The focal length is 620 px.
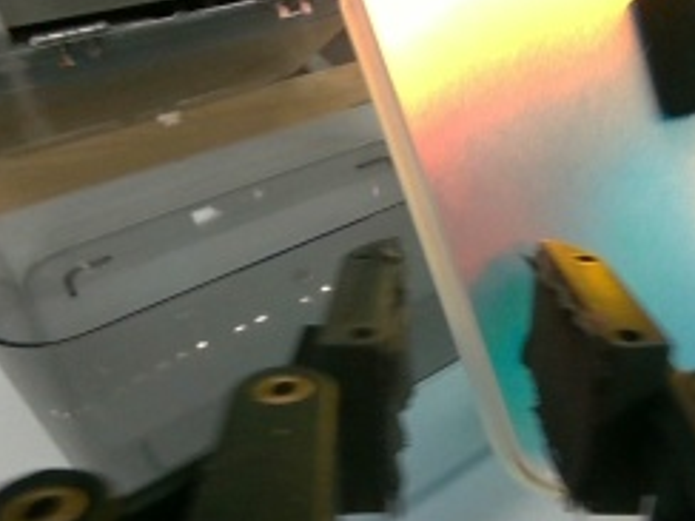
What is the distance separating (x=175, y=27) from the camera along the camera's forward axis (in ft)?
0.95

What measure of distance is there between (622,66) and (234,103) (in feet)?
0.85

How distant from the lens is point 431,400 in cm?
24.7

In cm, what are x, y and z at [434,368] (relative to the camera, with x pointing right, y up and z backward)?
(3.6, -4.5, -25.3)

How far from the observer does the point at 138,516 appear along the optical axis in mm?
65

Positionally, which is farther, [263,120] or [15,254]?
[263,120]

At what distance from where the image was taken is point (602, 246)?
0.379ft

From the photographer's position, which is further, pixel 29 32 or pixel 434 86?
pixel 29 32

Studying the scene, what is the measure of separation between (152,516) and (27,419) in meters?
0.21

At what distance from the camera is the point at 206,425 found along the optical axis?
19.4cm

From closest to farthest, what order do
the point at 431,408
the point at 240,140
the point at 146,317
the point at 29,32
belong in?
the point at 146,317 < the point at 431,408 < the point at 240,140 < the point at 29,32

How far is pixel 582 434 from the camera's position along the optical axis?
0.08 metres

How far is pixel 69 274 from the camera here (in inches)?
12.17

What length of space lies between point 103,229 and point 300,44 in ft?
0.46

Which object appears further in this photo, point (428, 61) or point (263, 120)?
point (263, 120)

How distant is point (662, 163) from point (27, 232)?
315 millimetres

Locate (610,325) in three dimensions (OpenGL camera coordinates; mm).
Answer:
(32, -8, -73)

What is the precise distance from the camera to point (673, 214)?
11.5 centimetres

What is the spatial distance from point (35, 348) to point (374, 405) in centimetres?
10.0

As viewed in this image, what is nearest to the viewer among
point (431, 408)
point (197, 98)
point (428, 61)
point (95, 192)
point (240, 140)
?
point (428, 61)

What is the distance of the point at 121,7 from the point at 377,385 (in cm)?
174.7

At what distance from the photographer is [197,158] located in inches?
15.07

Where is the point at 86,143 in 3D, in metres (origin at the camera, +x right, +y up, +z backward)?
(-0.134, 0.060, -0.336)
